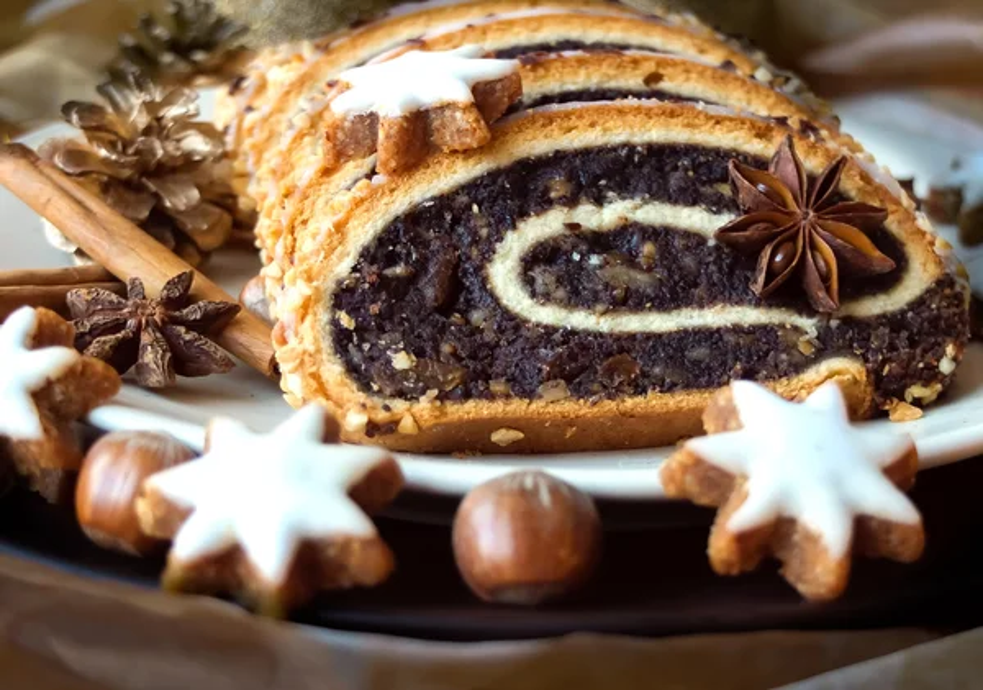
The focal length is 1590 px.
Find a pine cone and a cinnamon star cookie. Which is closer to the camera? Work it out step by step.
Pine cone: at (153, 164), depth ≈ 30.4 cm
Cinnamon star cookie: at (274, 513), depth ≈ 19.7 cm
Depths: 19.7 < 30.4
Answer: cinnamon star cookie
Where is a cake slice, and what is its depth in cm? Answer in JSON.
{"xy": [602, 287], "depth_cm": 24.5}
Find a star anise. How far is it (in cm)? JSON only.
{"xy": [801, 228], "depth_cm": 24.3}
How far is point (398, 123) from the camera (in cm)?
23.0
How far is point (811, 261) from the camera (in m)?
0.243
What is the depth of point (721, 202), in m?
0.248
